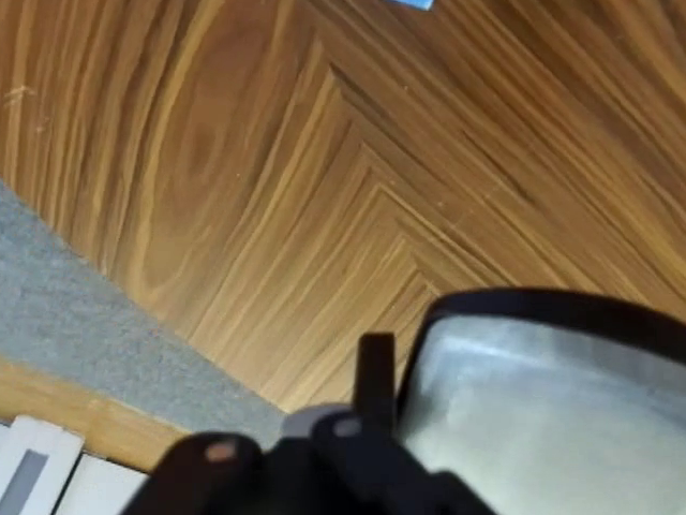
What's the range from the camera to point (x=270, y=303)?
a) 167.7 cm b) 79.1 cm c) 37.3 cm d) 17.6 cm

c

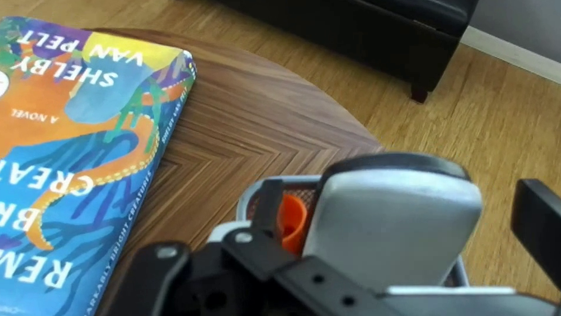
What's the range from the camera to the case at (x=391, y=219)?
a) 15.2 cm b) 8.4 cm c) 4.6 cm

a

